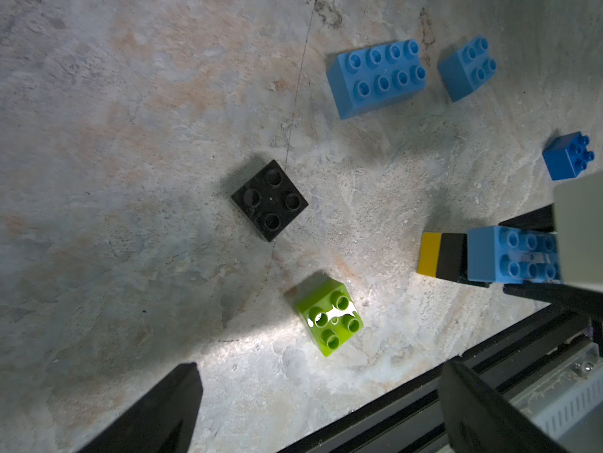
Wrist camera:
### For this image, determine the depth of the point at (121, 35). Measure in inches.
5.6 inches

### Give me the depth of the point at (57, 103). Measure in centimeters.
13.5 centimeters

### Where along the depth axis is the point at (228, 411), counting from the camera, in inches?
6.1 inches

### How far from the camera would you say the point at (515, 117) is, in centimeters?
23.2 centimeters

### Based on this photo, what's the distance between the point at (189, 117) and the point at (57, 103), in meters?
0.059 meters

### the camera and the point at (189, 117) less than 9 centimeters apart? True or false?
false

